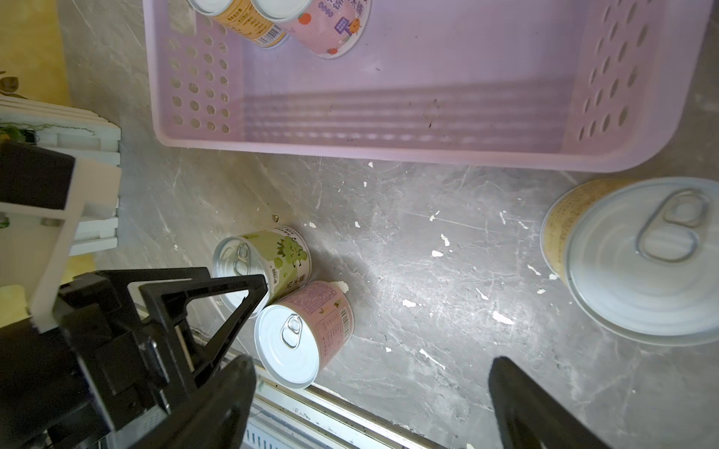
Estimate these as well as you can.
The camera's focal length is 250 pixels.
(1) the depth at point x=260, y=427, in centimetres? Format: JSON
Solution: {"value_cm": 35}
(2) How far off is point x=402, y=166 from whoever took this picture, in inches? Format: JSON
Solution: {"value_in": 9}
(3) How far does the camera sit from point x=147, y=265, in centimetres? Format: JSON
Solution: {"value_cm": 43}
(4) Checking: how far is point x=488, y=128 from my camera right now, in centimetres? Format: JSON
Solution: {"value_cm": 19}
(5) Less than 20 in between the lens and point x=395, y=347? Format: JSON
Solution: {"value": true}
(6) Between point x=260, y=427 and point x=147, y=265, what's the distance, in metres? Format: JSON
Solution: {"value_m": 0.31}
